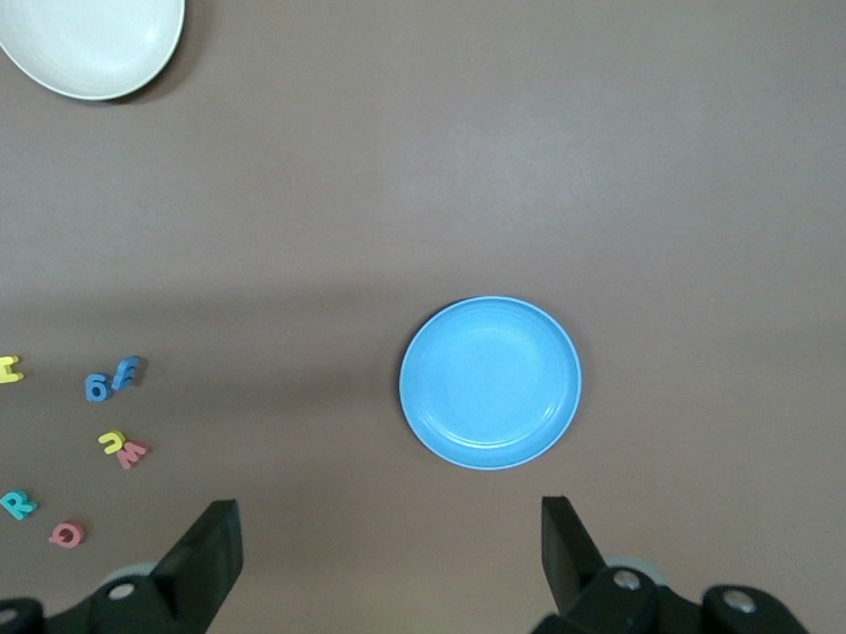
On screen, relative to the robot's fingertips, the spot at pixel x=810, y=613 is lower.
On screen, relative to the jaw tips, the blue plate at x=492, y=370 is higher.
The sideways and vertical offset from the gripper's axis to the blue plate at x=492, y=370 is 8.9 cm to the right and 4.5 cm down.
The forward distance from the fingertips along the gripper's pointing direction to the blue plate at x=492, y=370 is 40.7 cm.
